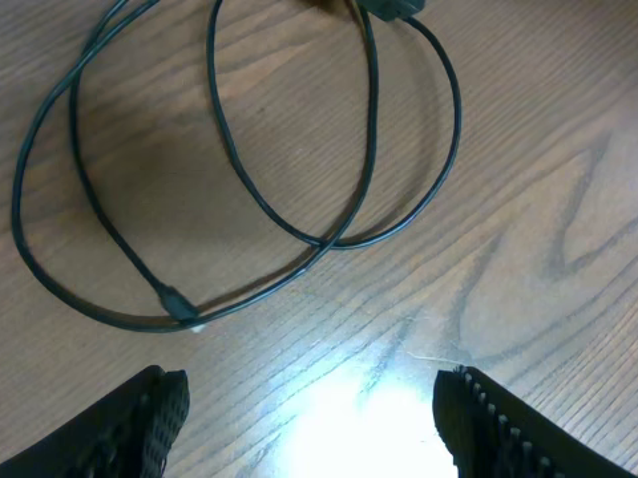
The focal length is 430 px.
Question: Camera distance of point (154, 69)?
Answer: Estimated at 10.8 inches.

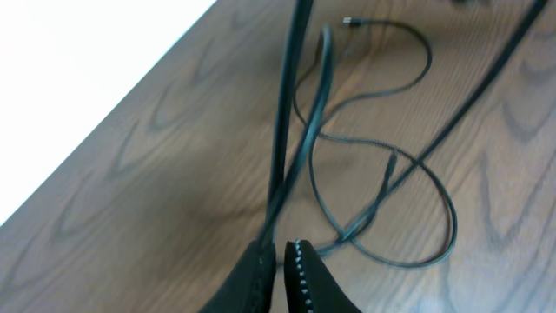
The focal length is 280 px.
Question: Camera distance of point (383, 227)?
Answer: Estimated at 12.8 inches.

